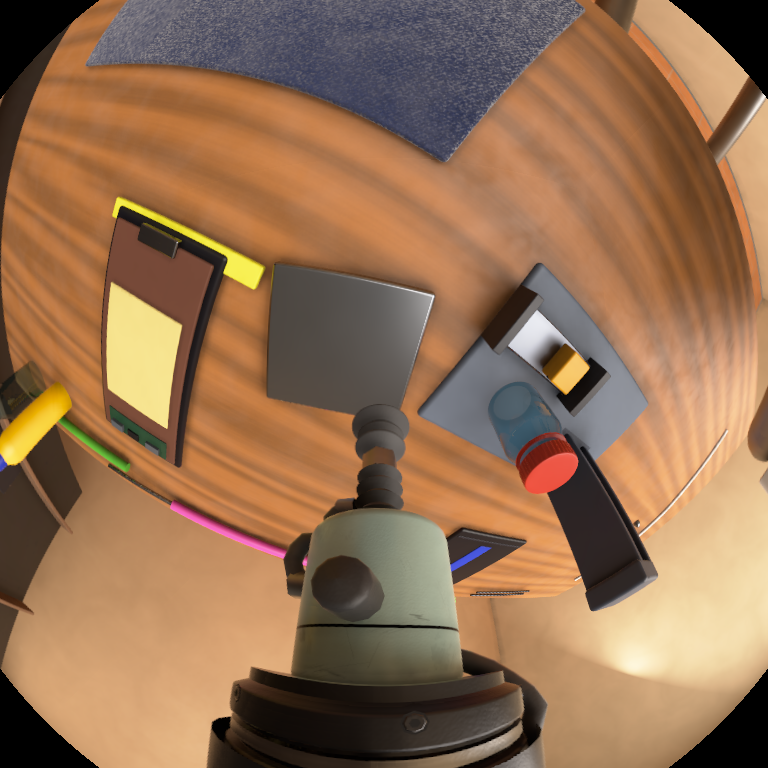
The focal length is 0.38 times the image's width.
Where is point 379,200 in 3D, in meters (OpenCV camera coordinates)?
(-0.003, -0.125, 0.170)

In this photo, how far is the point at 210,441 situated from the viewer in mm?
286

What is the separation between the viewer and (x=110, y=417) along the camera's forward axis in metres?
0.258

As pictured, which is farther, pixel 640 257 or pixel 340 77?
pixel 640 257

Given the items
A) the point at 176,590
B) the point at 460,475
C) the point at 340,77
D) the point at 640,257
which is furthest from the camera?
the point at 176,590

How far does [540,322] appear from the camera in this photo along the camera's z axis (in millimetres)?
199

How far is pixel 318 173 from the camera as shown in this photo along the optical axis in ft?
0.518

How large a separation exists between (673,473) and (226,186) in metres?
0.815

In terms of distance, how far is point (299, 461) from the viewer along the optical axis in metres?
0.297

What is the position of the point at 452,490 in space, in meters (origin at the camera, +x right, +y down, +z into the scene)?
(0.082, 0.128, 0.324)

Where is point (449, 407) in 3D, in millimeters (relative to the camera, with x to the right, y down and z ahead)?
(58, 21, 251)

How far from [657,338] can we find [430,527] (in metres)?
0.339

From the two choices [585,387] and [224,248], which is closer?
[224,248]

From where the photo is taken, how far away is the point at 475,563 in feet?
1.425

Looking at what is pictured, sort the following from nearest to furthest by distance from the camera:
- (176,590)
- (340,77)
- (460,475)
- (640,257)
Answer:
(340,77) < (640,257) < (460,475) < (176,590)

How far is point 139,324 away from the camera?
0.194 meters

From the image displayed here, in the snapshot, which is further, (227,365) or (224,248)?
(227,365)

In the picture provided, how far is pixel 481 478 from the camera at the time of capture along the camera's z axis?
1.028 feet

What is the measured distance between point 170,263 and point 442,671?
10.78 inches

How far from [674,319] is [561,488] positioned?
9.31 inches

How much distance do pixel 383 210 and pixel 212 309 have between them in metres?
0.157

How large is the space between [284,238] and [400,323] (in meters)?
0.107

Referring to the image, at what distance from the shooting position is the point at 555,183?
0.153 m
